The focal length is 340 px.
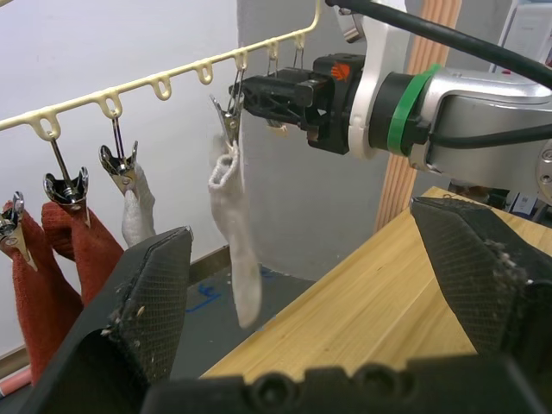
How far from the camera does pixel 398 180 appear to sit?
1.633ft

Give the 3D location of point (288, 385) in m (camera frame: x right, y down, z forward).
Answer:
(0.001, 0.028, 0.053)

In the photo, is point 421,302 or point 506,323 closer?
point 506,323

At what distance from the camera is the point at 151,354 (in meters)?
0.069

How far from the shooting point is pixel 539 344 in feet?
0.201

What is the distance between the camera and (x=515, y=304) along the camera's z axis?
6.3cm

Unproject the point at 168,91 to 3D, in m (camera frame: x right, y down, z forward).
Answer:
(-0.063, -0.065, 0.192)

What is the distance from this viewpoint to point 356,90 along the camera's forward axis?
0.201 meters

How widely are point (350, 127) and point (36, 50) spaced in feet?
2.553

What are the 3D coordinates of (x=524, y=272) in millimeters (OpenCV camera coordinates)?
(45, 12, 62)

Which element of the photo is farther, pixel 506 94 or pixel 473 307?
pixel 506 94

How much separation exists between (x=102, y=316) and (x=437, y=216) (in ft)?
0.272

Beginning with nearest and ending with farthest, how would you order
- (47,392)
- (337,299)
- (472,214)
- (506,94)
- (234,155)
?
(47,392), (472,214), (506,94), (234,155), (337,299)

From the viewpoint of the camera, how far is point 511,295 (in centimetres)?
6.3

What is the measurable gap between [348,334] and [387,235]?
167 mm

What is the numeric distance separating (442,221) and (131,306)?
77mm

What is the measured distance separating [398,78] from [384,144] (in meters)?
0.038

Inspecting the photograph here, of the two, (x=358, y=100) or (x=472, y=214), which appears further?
(x=358, y=100)

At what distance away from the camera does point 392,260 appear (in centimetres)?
42.3

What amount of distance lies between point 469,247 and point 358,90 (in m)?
0.141

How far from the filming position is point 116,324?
0.060 meters

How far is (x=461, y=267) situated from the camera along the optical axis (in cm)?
7.9

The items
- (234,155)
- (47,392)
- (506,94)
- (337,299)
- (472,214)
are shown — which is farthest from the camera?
(337,299)
